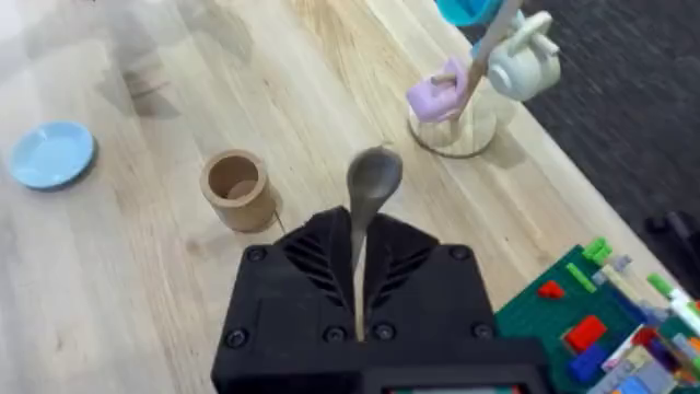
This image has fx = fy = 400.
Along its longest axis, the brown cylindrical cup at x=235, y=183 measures 80 mm.
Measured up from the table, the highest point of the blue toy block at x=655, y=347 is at 81 mm.
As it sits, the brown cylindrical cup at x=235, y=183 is 57 mm tall.
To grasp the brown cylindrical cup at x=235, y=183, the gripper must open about 52 mm.
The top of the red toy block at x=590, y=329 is 26 mm above the table.
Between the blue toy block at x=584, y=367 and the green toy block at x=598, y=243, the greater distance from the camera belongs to the green toy block.
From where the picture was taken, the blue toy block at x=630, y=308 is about 367 mm away.
